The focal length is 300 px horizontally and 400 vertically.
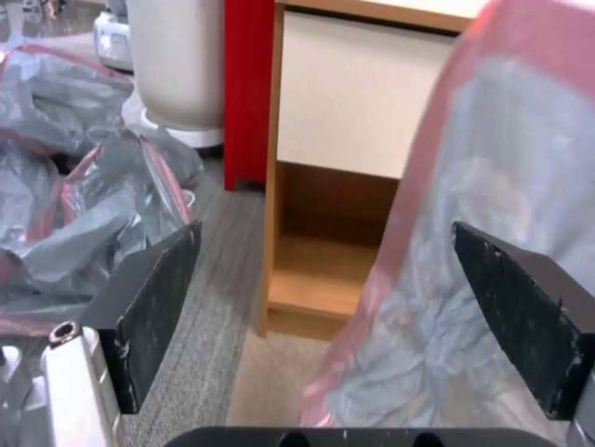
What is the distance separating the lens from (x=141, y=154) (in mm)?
657

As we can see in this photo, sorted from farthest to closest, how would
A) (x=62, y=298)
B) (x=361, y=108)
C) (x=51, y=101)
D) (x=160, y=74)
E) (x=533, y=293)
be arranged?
(x=160, y=74) > (x=51, y=101) > (x=62, y=298) > (x=361, y=108) > (x=533, y=293)

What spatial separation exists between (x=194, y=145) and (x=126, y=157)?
42.9 cm

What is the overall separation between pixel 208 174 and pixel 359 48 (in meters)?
0.762

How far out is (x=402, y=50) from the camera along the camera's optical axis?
0.374m

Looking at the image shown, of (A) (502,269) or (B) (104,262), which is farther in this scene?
(B) (104,262)

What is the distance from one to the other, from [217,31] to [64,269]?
2.317 ft

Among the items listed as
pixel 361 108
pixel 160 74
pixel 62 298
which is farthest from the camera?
pixel 160 74

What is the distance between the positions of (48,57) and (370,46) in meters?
0.643

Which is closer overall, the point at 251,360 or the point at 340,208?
the point at 251,360

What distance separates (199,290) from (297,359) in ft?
0.803

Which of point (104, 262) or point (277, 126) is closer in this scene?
point (277, 126)

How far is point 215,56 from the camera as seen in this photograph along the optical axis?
990 millimetres

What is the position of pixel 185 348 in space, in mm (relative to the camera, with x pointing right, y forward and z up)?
(-204, 544, -167)

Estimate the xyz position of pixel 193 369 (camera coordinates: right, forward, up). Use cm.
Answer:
(-18.0, 51.7, -18.5)

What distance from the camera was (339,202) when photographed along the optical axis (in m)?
0.797

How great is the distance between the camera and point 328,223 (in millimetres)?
772

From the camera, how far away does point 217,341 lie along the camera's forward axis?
1.855ft

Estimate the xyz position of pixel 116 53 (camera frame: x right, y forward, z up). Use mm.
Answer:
(-1218, 2029, 847)

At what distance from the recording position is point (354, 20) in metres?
0.367

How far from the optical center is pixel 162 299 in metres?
0.095

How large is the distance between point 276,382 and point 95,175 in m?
0.517

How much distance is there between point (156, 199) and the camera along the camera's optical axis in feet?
2.109
